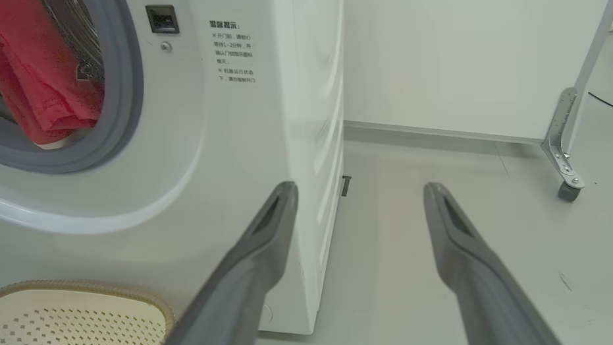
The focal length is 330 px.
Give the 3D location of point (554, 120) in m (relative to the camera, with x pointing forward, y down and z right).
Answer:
(0.762, -0.137, 0.637)

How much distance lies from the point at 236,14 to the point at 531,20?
71.0cm

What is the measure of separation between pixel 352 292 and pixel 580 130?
3.287 feet

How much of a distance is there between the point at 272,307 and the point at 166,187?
0.216 m

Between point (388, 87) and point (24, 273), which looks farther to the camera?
point (388, 87)

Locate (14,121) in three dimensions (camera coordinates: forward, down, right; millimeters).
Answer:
(418, -60, -345)

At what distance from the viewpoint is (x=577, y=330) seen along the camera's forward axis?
0.467 m

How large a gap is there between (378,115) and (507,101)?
32.5 cm

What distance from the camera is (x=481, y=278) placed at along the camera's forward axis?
0.071 meters

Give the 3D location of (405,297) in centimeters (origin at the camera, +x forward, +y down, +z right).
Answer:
(55.1, 22.1, 17.5)

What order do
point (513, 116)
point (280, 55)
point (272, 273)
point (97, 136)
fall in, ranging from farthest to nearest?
point (513, 116) > point (97, 136) > point (280, 55) > point (272, 273)

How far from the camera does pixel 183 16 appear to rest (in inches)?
10.18

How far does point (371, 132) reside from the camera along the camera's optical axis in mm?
1026

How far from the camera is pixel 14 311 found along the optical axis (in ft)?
1.483

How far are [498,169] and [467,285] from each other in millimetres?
906

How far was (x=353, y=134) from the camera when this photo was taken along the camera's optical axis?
102.1 cm

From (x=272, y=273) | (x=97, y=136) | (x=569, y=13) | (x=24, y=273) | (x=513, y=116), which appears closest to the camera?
(x=272, y=273)

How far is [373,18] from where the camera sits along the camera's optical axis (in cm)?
73.0

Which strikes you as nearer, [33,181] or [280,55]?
[280,55]

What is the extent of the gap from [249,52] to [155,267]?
12.48 inches

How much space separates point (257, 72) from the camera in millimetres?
258

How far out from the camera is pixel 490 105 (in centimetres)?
77.9

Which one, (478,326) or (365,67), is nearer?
(478,326)
